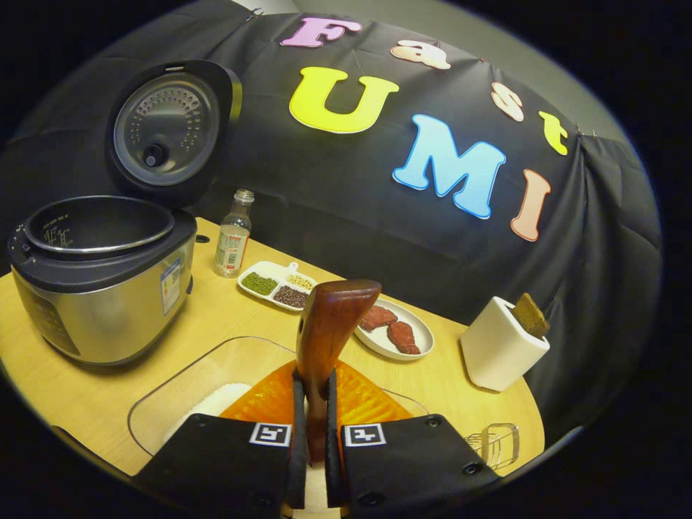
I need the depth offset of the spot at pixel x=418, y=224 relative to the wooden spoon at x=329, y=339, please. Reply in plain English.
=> It's 657 millimetres farther away.
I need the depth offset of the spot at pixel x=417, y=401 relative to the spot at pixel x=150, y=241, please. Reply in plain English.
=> It's 129 millimetres farther away.
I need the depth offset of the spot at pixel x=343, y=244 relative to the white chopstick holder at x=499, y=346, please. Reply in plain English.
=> It's 417 millimetres farther away.
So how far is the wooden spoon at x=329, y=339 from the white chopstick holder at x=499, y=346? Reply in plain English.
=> Close to 438 millimetres.
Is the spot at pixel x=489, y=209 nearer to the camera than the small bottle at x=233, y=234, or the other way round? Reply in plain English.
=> The small bottle at x=233, y=234, I think.
